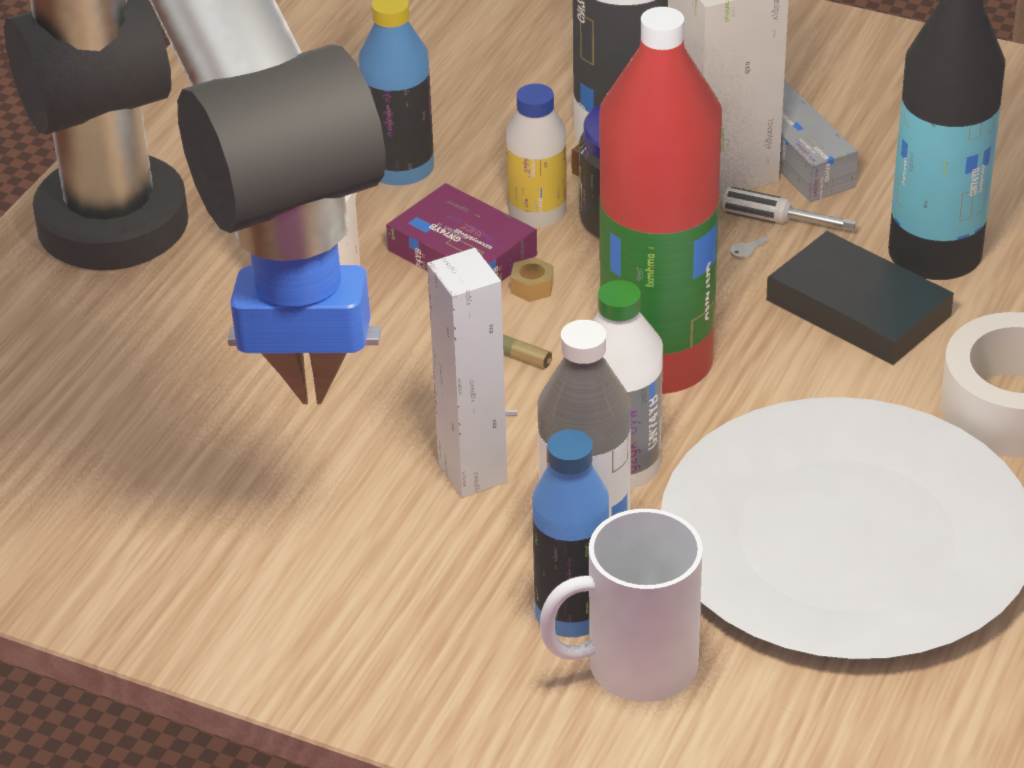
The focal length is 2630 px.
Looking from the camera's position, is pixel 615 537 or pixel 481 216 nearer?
pixel 615 537

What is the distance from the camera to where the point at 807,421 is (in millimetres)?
1960

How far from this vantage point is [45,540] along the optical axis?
74.89 inches

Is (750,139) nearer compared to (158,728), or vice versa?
(750,139)

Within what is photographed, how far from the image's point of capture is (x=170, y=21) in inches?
66.58

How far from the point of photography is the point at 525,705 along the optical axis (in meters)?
1.771

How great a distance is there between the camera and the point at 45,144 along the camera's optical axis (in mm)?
3469

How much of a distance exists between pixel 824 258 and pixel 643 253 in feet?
0.743

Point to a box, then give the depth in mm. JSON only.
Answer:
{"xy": [860, 297], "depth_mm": 2050}

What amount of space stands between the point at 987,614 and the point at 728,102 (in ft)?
1.738

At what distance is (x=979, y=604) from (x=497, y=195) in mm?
600

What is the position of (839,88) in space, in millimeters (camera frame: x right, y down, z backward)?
(288, -260, -2308)

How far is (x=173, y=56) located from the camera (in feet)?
7.775

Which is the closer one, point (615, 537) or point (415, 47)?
point (615, 537)

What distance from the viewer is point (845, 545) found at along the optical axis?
1.874 m

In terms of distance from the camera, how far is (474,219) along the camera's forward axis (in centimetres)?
213.1

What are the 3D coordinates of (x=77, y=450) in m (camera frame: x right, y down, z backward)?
(-0.327, 0.050, -1.974)

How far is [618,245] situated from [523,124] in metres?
0.224
